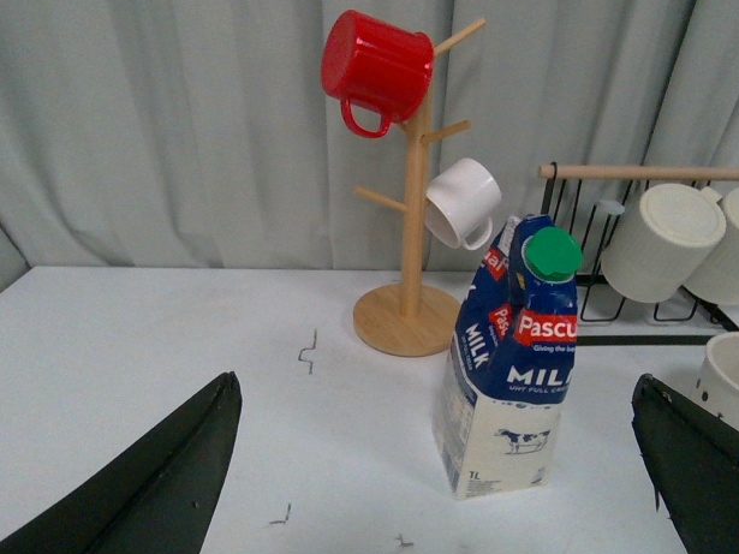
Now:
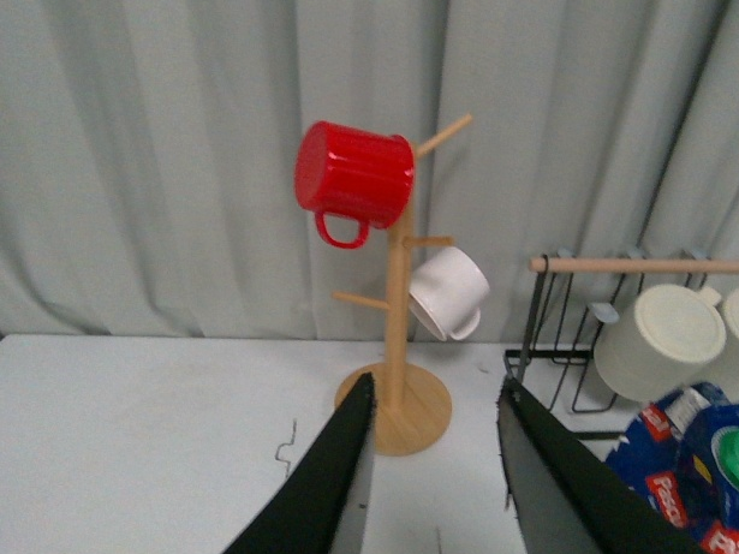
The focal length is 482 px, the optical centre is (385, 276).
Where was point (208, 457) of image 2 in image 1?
[235, 360]
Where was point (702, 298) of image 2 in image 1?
[703, 194]
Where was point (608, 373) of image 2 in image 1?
[616, 276]
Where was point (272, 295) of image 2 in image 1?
[291, 218]
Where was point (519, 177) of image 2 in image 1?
[528, 89]
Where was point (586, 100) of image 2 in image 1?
[592, 11]
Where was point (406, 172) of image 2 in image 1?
[426, 65]
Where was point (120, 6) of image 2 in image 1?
out of view
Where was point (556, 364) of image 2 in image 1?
hidden
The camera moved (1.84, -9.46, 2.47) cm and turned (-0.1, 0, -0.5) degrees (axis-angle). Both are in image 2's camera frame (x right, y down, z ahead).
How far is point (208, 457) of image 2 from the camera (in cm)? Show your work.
Match in image 1: (235, 360)
Lens distortion: small
With the camera's turn undone = (235, 360) rotated by (0.1, 0, 0.5) degrees = (234, 358)
Disparity in y = 358 - 457 = -99 px
Pixels from centre = 358 - 276 = 82 px
Depth = (focal length * move down - pixels from centre * move ahead) / disparity = (482 * (-9.46) - 82 * 2.47) / (-99) = (-4559.72 - 202.54) / (-99) = -4762.26 / (-99) = 48.1 cm
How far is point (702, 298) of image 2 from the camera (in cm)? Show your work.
Match in image 1: (703, 194)
Lens distortion: small
With the camera's turn undone = (703, 194) rotated by (0.1, 0, 0.5) degrees = (704, 196)
Disparity in y = 196 - 298 = -102 px
Pixels from centre = 196 - 276 = -80 px
Depth = (focal length * move down - pixels from centre * move ahead) / disparity = (482 * (-9.46) - (-80) * 2.47) / (-102) = (-4559.72 - (-197.6)) / (-102) = -4362.12 / (-102) = 42.8 cm
